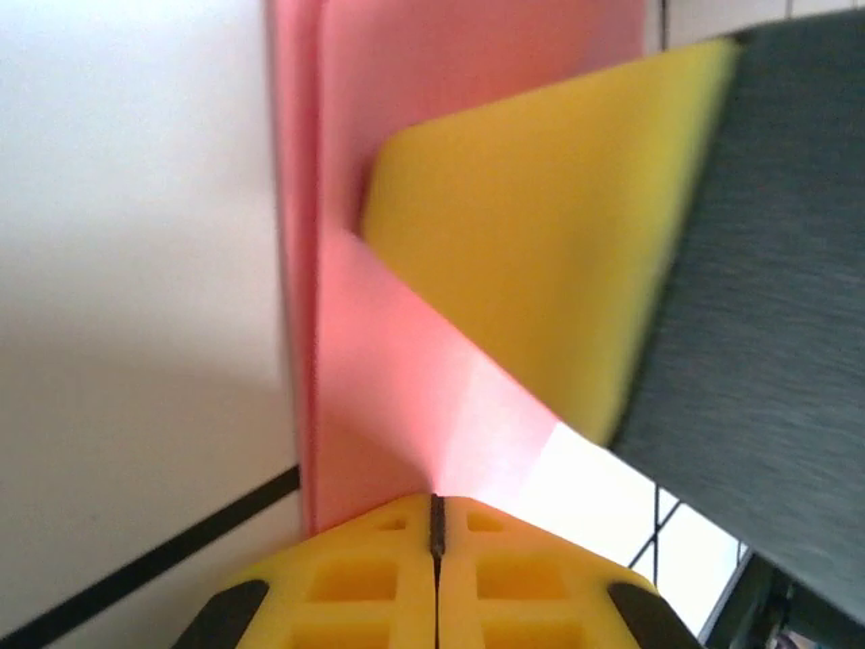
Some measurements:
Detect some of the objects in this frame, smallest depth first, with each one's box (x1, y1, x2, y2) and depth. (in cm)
yellow and gray sponge: [362, 11, 865, 621]; 4.5 cm
pink plastic tray: [272, 0, 643, 531]; 8.7 cm

